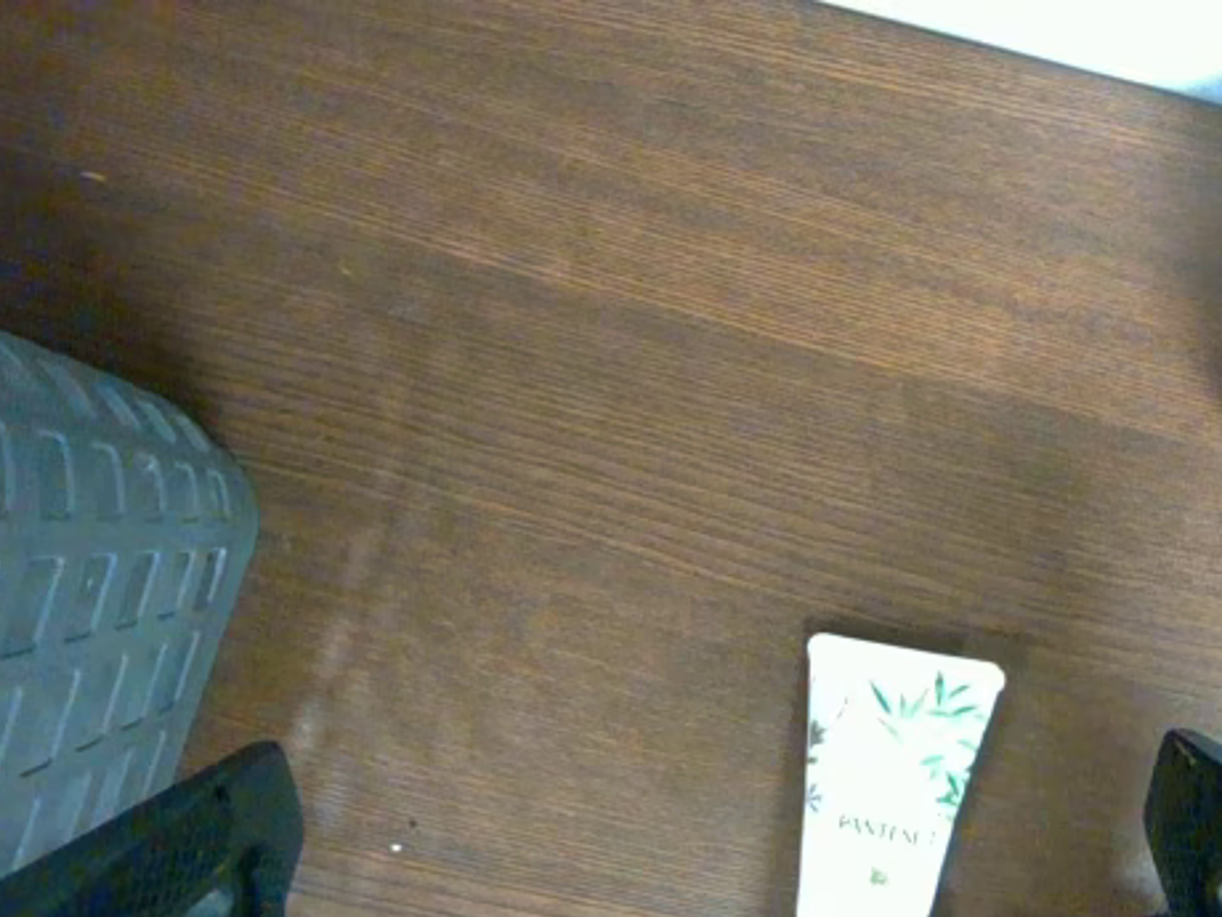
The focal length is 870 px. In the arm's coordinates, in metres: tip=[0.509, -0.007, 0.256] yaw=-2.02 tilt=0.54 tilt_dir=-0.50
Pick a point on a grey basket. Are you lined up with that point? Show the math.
Grey basket: at (65, 501)
Spot straight below the gripper: (707, 616)
Error right in the picture ≈ -0.163 m
Error up in the picture ≈ 0.036 m
Picture right, in the arm's axes = (cos(yaw), sin(yaw)) = (cos(-2.02), sin(-2.02)) = (-0.434, -0.901)
Picture up, in the arm's axes = (-sin(yaw), cos(yaw)) = (0.901, -0.434)
Move = error right · picture right + error up · picture up = -0.163 · (-0.434, -0.901) + 0.036 · (0.901, -0.434) = (0.103, 0.131) m
Target = tip + move = (0.509, -0.007) + (0.103, 0.131) = (0.612, 0.124) m
Length of the move = √(0.103² + 0.131²) = 0.167 m
Lined up (within 0.02 m)? 0.167 ≥ 0.02, so no
